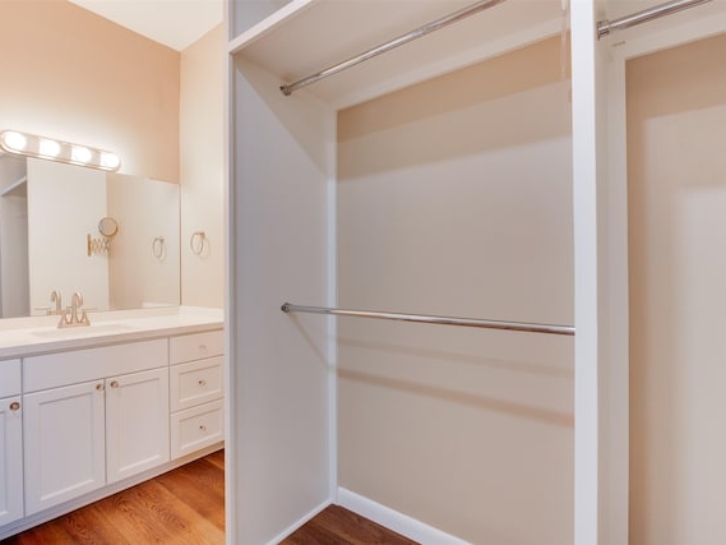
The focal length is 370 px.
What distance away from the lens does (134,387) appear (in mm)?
1900

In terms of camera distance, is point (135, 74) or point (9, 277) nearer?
point (9, 277)

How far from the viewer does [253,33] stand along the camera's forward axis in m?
1.23

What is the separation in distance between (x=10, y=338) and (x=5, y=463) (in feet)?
1.81

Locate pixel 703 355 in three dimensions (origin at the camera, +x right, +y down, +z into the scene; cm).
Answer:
(95, 23, 106)

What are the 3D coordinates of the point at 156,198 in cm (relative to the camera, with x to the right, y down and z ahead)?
(-148, -53, 260)

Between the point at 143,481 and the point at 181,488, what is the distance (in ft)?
0.78

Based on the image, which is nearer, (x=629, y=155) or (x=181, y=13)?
(x=629, y=155)

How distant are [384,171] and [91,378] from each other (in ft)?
5.58

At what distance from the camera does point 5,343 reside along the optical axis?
1.54 m

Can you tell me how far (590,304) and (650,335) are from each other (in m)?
0.54

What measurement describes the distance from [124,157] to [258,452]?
7.12 ft

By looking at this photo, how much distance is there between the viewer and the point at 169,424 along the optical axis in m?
2.04

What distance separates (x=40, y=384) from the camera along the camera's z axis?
5.20 feet

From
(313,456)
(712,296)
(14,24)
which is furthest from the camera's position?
(14,24)

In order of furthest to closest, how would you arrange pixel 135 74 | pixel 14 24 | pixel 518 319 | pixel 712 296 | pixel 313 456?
pixel 135 74 > pixel 14 24 > pixel 313 456 > pixel 518 319 > pixel 712 296

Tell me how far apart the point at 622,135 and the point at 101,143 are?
2784 millimetres

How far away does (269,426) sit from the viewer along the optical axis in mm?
1474

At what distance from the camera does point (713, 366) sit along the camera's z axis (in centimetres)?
105

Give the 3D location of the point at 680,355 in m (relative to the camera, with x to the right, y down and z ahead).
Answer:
(0.91, 0.24, 1.09)

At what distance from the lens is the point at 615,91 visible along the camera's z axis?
1126 millimetres

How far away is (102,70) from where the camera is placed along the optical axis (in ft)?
7.68
